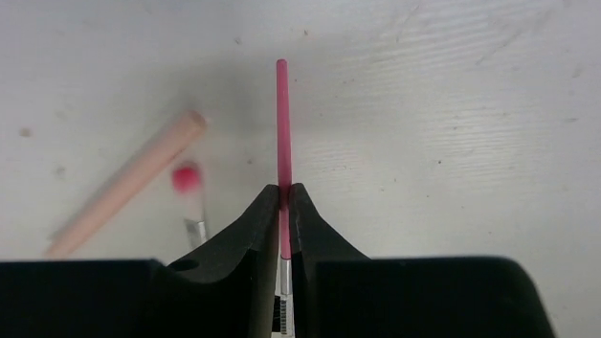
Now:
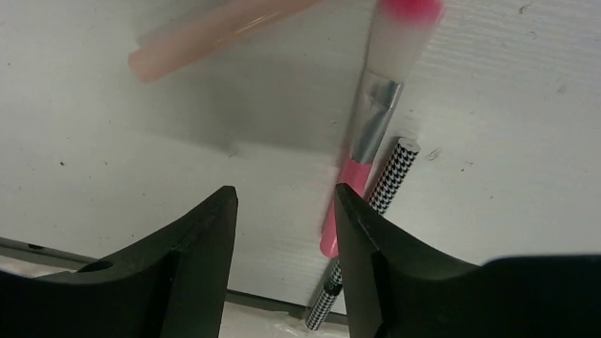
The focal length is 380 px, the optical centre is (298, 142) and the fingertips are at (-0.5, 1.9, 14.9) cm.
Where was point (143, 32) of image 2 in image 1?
[50, 233]
